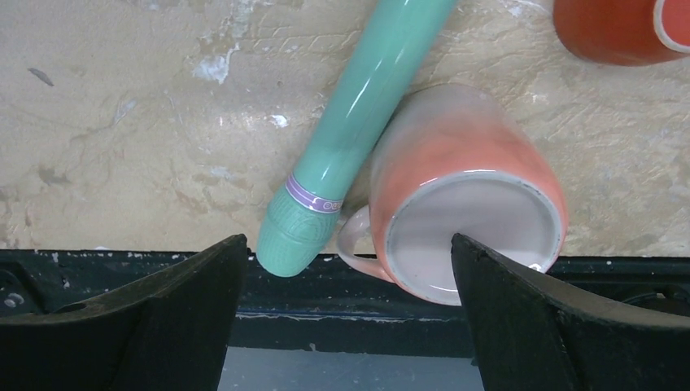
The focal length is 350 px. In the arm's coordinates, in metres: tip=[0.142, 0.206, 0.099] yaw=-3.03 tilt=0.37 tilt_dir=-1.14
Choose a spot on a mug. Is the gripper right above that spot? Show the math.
Mug: pixel (463, 178)
Where the gripper would land: (365, 176)
Offset right in the image ≈ 0.043 m
Offset up in the image ≈ 0.039 m
Image right, in the arm's axes = (cos(yaw), sin(yaw)) = (cos(-3.03), sin(-3.03)) = (-0.994, -0.111)
Image up, in the arm's axes = (-sin(yaw), cos(yaw)) = (0.111, -0.994)
Move = offset right × image right + offset up × image up = 0.043 × (-0.994, -0.111) + 0.039 × (0.111, -0.994) = (-0.038, -0.044) m
New position = tip + move = (0.142, 0.206) + (-0.038, -0.044) = (0.104, 0.162) m
Length of the move = √((-0.038)² + (-0.044)²) = 0.058 m
Lined up (within 0.02 m)? 0.058 ≥ 0.02, so no
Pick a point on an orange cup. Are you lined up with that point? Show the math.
Orange cup: pixel (631, 32)
Where the gripper would land: (365, 176)
Offset right in the image ≈ 0.106 m
Offset up in the image ≈ 0.088 m
Image right, in the arm's axes = (cos(yaw), sin(yaw)) = (cos(-3.03), sin(-3.03)) = (-0.994, -0.111)
Image up, in the arm's axes = (-sin(yaw), cos(yaw)) = (0.111, -0.994)
Move = offset right × image right + offset up × image up = 0.106 × (-0.994, -0.111) + 0.088 × (0.111, -0.994) = (-0.096, -0.099) m
New position = tip + move = (0.142, 0.206) + (-0.096, -0.099) = (0.046, 0.107) m
Length of the move = √((-0.096)² + (-0.099)²) = 0.138 m
Lined up (within 0.02 m)? 0.138 ≥ 0.02, so no
